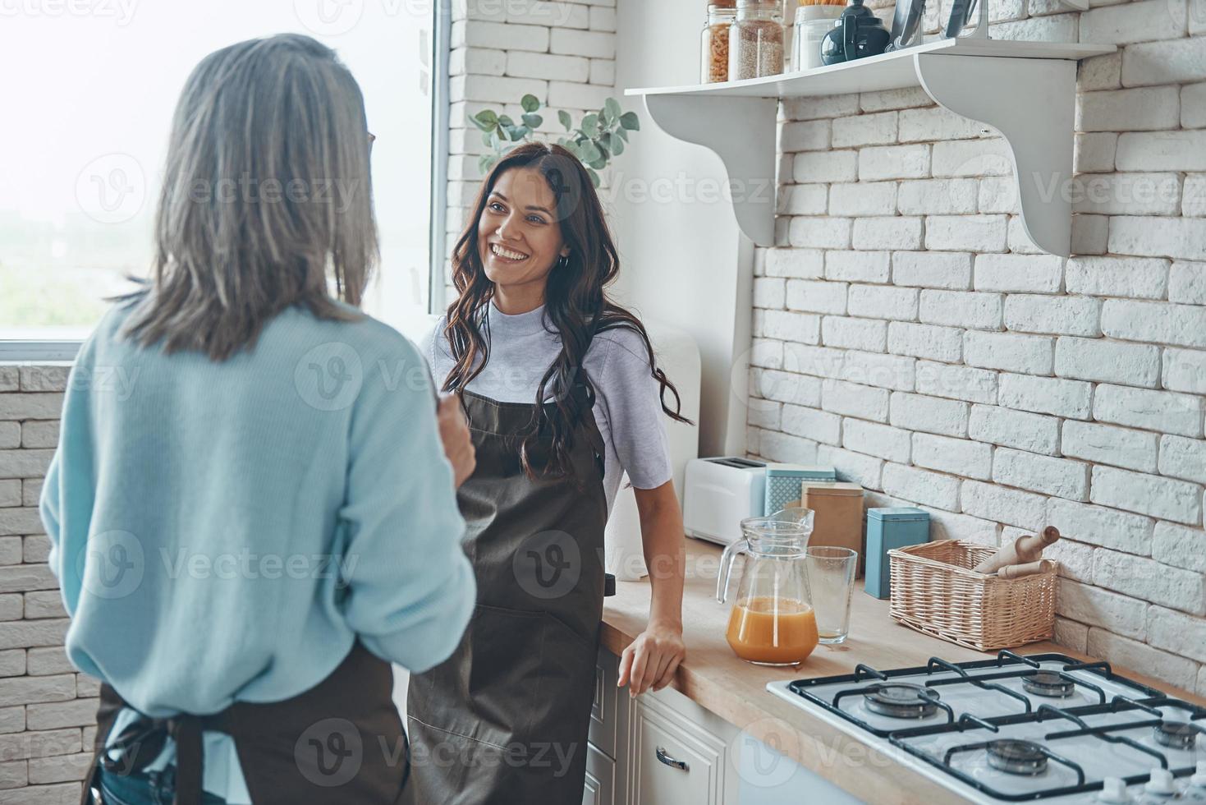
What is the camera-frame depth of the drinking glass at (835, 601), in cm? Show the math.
Edges: (834, 546), (821, 644)
Actual span across the line of sight ≈ 16.8 cm
Apparent span = √((834 − 821)² + (644 − 546)²) = 99 px
Focal length ≈ 1170 px
Distance from the camera = focal length × actual span / apparent span = 1170 × 16.8 / 99 = 198.5 cm
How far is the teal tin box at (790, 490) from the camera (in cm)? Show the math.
Edges: (764, 479), (836, 479)
Actual span across the line of sight ≈ 15.4 cm
Apparent span = 836 − 764 = 72 px
Distance from the camera = focal length × actual span / apparent span = 1170 × 15.4 / 72 = 250.2 cm
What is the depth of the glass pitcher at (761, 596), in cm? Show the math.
Edges: (762, 516), (769, 666)
Actual span across the line of sight ≈ 24.4 cm
Apparent span = √((769 − 762)² + (666 − 516)²) = 150 px
Distance from the camera = focal length × actual span / apparent span = 1170 × 24.4 / 150 = 190.3 cm
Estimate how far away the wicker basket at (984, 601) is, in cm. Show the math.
Edges: (890, 577), (1055, 615)
Actual span across the line of sight ≈ 28.9 cm
Apparent span = √((1055 − 890)² + (615 − 577)²) = 169 px
Distance from the camera = focal length × actual span / apparent span = 1170 × 28.9 / 169 = 200.1 cm
